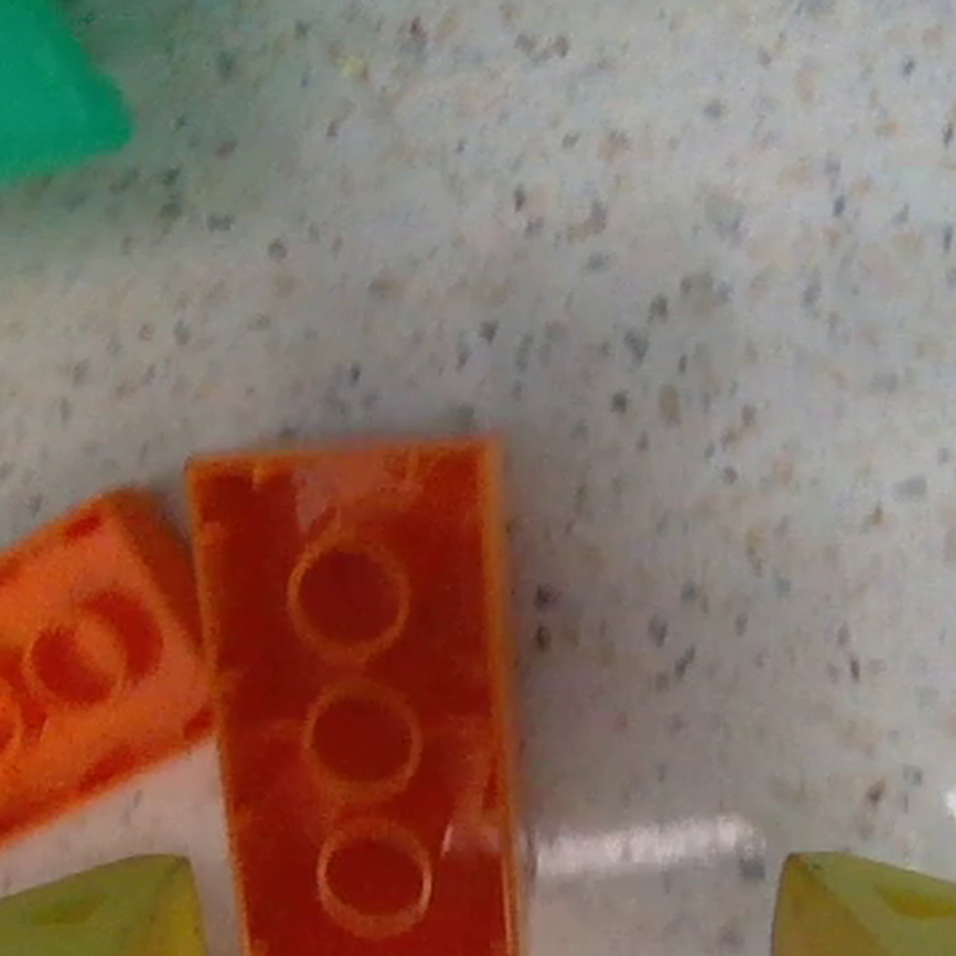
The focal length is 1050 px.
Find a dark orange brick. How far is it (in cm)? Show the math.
Pixel: (360, 727)
Edge pixels: (221, 736), (510, 722)
Apparent size = sqrt((510 - 221)**2 + (736 - 722)**2) = 289 px
Real size ~ 3.1 cm
Depth = focal length * real size / apparent size = 1050 * 3.1 / 289 = 11.3 cm
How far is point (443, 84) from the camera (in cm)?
12.1
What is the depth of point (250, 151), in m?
0.12
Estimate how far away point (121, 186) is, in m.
0.13
